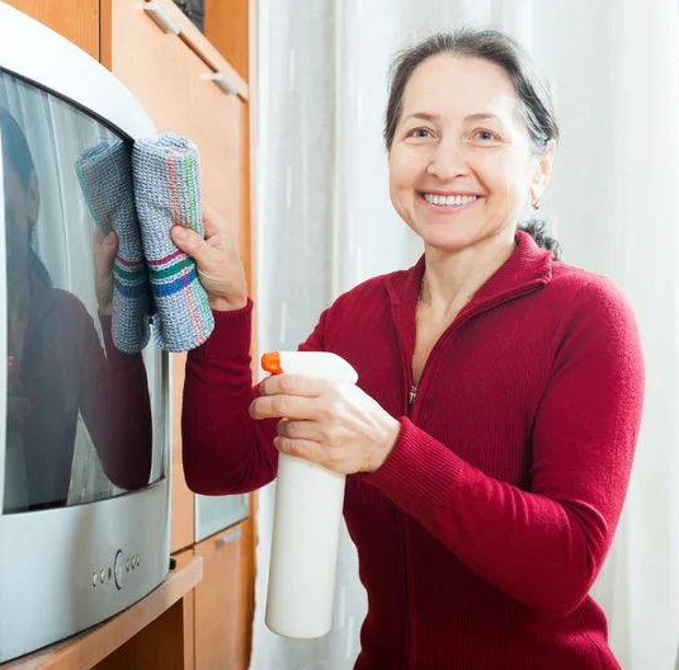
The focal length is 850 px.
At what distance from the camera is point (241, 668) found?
1971 millimetres

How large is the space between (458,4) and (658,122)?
1.79 feet

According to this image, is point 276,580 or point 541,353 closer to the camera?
point 276,580

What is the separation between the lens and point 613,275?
1.96 meters

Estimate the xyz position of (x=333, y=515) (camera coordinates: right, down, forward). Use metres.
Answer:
(-0.01, 0.16, 0.78)

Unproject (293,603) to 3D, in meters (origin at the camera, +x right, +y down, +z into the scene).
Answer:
(-0.04, 0.24, 0.78)

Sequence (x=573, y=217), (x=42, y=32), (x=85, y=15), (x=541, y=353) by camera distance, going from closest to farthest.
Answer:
(x=42, y=32) < (x=541, y=353) < (x=85, y=15) < (x=573, y=217)

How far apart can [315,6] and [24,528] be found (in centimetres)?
173

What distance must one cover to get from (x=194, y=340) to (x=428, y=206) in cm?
39

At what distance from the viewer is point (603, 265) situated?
198cm

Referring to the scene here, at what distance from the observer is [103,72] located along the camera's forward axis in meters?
0.80

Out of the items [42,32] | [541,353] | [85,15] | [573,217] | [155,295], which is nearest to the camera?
[42,32]

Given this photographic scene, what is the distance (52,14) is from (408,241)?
1103 mm

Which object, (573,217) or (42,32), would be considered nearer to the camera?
(42,32)

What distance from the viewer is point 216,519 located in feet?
5.58

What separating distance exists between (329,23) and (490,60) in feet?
3.74

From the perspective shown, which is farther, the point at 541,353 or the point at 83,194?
the point at 541,353

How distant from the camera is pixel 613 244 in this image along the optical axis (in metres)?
1.96

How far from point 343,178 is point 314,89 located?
25 cm

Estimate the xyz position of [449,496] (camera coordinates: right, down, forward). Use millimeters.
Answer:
(101, 148, 778)

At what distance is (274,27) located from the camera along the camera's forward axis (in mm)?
2080

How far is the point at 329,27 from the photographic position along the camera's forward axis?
2.08 m

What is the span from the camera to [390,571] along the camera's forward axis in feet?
3.31
